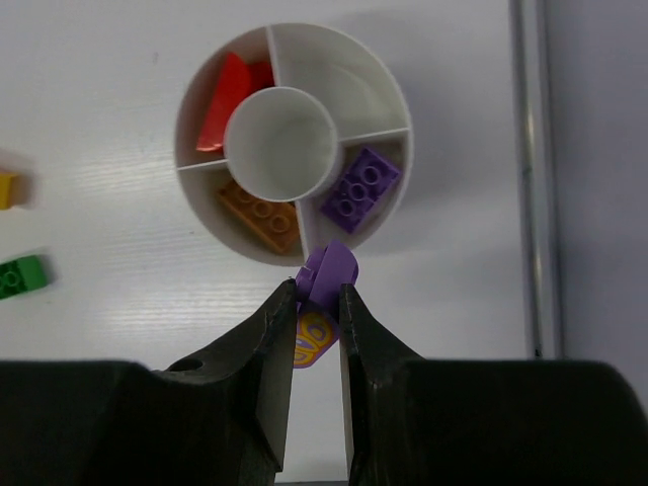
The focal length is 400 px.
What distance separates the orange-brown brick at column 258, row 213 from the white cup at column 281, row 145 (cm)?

Estimated: 5.3 cm.

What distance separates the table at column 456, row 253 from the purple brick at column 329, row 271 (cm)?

Estimated: 20.9 cm.

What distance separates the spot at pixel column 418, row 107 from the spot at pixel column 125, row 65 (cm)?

Estimated: 25.0 cm.

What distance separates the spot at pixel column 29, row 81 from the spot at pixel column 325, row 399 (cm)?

Estimated: 43.8 cm.

